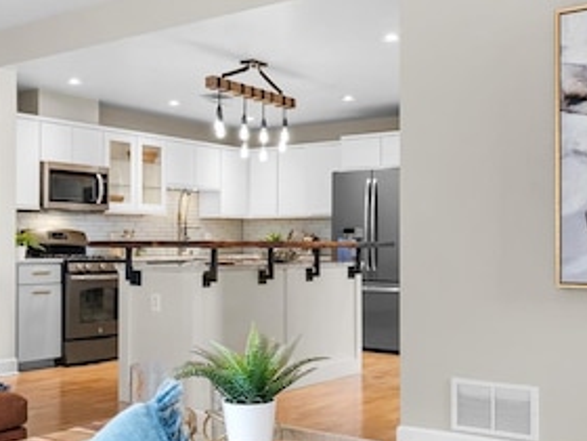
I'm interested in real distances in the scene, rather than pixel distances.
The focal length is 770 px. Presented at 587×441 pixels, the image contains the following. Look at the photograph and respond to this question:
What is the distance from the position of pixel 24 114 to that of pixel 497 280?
175 inches

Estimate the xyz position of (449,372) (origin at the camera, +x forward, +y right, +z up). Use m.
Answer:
(3.76, 0.73, -0.73)

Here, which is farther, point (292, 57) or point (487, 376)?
point (292, 57)

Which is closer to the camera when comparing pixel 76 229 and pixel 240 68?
pixel 240 68

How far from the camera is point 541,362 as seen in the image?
3.56m

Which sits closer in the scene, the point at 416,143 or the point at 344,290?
the point at 416,143

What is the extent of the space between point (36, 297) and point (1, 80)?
1.73m

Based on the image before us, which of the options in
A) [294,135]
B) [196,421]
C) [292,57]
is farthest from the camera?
[294,135]

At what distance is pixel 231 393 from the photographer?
1954 mm

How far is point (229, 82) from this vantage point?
17.4 feet

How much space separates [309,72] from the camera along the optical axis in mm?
6310

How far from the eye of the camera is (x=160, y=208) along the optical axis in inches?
306

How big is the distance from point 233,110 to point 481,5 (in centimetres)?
465

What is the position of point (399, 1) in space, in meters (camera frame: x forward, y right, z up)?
(4.24, 0.55, 1.16)

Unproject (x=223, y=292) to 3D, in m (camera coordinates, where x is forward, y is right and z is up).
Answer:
(5.26, -0.49, -0.50)

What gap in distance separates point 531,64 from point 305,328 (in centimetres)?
280

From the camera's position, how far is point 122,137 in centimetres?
732

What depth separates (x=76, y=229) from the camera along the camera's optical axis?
7247mm

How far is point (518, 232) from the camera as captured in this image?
362 centimetres

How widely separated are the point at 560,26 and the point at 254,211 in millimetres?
5519

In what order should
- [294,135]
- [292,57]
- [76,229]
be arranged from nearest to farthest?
[292,57] → [76,229] → [294,135]

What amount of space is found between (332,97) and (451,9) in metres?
3.59

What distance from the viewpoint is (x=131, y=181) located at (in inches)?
293
